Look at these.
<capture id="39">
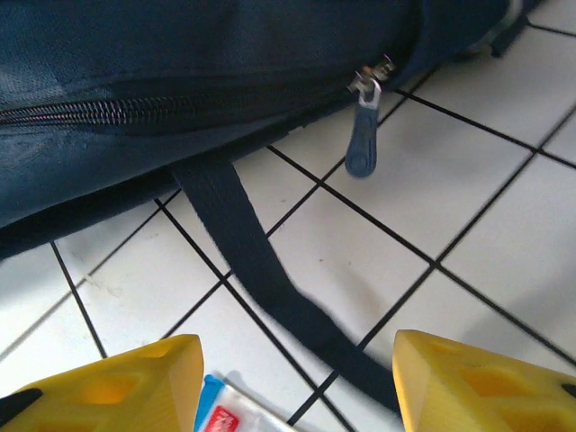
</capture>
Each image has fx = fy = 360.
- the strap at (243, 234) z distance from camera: 6.4 inches
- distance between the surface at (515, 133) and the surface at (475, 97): 1.7 inches
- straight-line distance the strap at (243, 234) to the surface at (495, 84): 8.7 inches
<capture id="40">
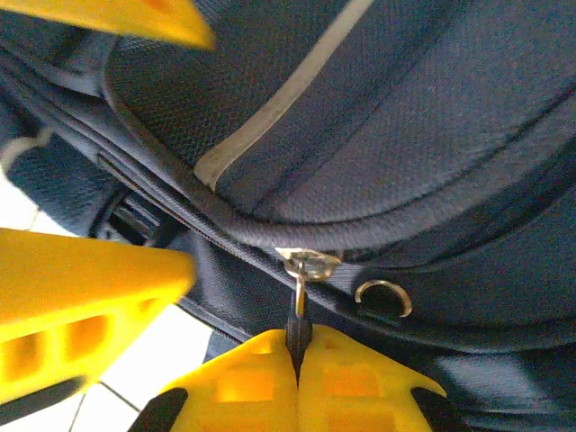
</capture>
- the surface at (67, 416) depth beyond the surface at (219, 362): 5.3 inches
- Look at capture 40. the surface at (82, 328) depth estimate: 3.3 inches
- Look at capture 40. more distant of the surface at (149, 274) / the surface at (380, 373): The surface at (149, 274)
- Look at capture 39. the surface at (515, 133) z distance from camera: 9.1 inches
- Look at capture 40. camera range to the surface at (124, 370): 7.8 inches
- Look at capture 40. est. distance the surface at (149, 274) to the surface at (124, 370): 5.5 inches
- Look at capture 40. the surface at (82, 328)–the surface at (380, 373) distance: 2.7 inches
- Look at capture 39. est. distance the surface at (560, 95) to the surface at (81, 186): 11.3 inches
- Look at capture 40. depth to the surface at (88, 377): 3.4 inches
